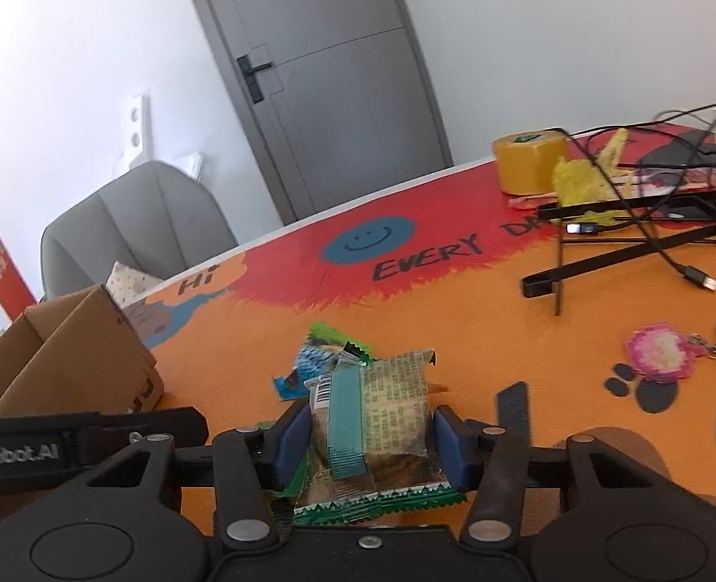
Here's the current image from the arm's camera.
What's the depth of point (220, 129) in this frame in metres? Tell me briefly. Looks like 1.70 m.
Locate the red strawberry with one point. This image doesn't seem to have a red strawberry in it.
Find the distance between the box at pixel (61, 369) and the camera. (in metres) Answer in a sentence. I'd say 0.20 m.
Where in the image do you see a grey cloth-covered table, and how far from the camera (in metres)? I can't tell, because I don't see any grey cloth-covered table.
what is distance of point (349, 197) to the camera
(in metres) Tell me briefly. 1.96 m from the camera.
